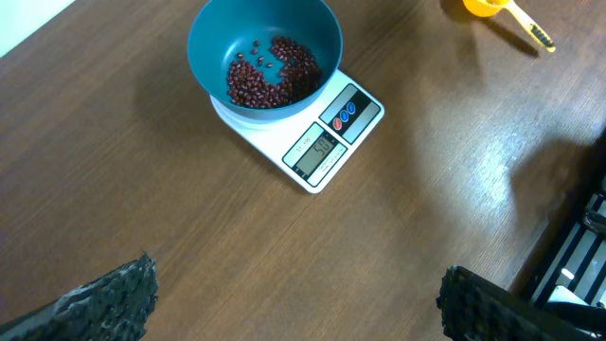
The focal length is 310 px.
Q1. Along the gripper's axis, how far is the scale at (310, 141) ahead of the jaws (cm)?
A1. 29.7 centimetres

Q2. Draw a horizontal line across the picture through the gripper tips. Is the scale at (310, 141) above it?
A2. yes

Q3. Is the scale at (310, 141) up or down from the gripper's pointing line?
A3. down

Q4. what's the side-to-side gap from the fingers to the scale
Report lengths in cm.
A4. 0.8 centimetres right

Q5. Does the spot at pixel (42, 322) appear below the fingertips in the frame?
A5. yes

